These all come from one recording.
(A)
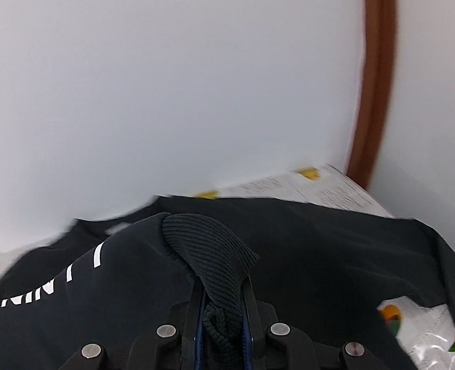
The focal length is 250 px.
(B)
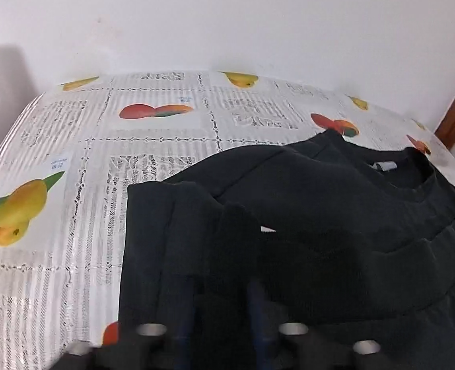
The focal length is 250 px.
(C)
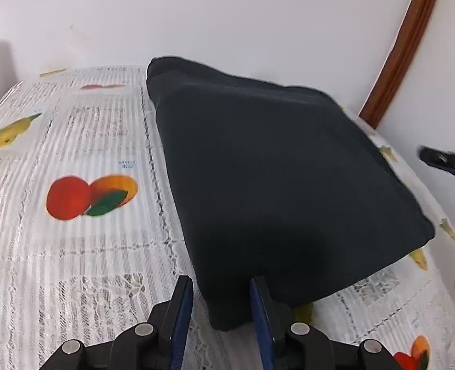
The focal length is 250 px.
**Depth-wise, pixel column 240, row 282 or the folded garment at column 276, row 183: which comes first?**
Pixel column 240, row 282

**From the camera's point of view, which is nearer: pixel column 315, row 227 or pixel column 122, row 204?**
Pixel column 315, row 227

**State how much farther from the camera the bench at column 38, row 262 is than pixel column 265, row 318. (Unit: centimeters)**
5.0 cm

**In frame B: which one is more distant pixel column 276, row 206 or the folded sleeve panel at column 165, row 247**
Pixel column 276, row 206

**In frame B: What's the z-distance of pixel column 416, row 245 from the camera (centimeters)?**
17.0 cm

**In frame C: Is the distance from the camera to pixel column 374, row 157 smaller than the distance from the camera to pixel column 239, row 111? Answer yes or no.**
No

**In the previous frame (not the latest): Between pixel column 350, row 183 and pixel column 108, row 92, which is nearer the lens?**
Pixel column 350, row 183

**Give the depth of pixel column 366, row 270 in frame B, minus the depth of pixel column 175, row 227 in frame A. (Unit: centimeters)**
3.6 cm

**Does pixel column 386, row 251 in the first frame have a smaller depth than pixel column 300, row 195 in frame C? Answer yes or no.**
No

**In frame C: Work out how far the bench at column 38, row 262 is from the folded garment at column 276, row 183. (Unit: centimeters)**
18.2 cm

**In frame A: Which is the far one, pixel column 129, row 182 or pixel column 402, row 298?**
Pixel column 129, row 182

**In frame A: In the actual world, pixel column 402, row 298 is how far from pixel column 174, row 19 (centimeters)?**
52.9 cm

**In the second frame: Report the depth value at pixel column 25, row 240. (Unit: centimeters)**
13.2 cm

